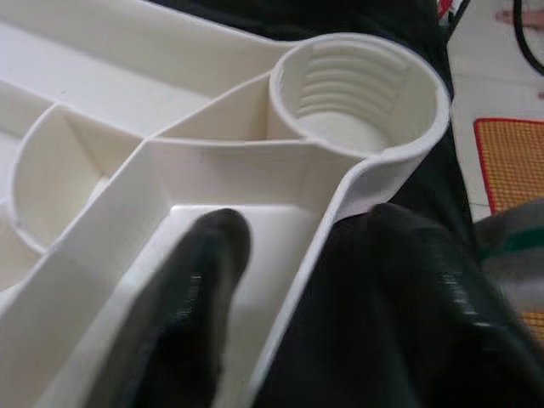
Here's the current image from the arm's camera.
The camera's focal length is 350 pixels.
How much further away from here is the spot at pixel (145, 95) than the spot at pixel (428, 275) (centimetres)? Leave out the unit.
9.6
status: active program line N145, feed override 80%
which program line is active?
N145
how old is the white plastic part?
Can't tell its age from the photo.
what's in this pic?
A close-up of a white molded plastic tray-like part with divided compartments and a round ribbed cup at one corner, with dark gripper fingers in the foreground.
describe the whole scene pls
Two blurry dark gripper fingers are at the wall of a white plastic part that has several compartments and a round ribbed cup. The part rests on black material. Off to the right there's a light tiled floor with an orange mat with a red edge, and part of someone's bare foot or hand at the top.
